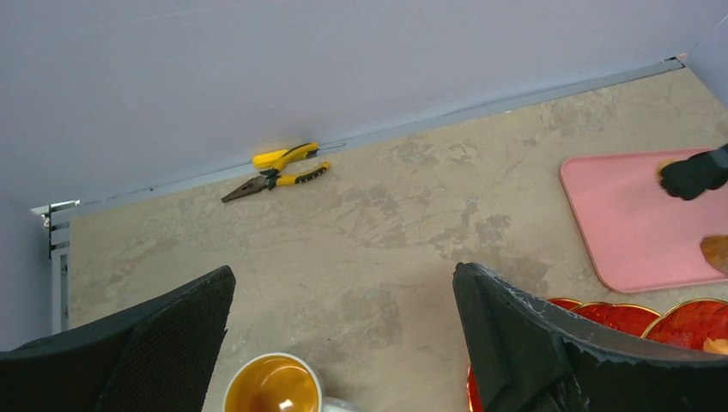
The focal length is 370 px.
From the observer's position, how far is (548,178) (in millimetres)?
583

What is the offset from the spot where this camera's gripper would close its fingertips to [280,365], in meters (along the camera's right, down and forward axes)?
(-0.078, 0.125, 0.206)

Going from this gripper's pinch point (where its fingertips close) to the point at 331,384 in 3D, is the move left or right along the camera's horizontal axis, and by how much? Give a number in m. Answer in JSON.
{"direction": "left", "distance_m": 0.037}

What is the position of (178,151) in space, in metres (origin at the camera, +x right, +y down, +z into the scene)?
(-0.267, -0.081, 0.512)

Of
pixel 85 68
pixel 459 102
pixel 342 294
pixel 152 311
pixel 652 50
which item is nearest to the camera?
pixel 152 311

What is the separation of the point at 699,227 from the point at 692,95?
0.286 meters

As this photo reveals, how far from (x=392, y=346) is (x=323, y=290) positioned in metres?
0.114

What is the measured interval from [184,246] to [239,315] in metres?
0.124

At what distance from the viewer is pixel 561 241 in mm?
539

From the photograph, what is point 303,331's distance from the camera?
1.521ft

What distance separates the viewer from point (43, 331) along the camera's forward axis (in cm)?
45.4

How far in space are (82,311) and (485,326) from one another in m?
0.528

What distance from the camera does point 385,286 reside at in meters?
0.495

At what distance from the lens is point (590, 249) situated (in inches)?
20.92

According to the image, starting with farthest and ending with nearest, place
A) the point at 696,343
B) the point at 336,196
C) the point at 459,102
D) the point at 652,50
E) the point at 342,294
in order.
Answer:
the point at 652,50 > the point at 459,102 > the point at 336,196 > the point at 342,294 > the point at 696,343

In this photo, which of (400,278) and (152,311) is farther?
(400,278)

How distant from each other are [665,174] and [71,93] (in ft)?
2.692

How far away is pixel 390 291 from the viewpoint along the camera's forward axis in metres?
0.492

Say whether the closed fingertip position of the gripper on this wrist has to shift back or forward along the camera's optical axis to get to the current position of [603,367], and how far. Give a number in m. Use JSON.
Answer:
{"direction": "back", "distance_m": 0.086}

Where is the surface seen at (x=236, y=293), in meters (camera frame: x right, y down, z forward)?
(-0.173, 0.108, 0.478)

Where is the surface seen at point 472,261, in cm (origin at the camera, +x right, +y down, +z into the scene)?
(14.5, 7.3, 51.8)

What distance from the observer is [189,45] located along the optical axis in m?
0.389

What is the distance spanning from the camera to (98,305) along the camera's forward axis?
1.507 feet

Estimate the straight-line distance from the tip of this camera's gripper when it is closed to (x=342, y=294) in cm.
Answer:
35.0

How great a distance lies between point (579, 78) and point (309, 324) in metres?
0.645

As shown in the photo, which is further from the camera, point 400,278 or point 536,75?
point 536,75

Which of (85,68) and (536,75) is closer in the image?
(85,68)
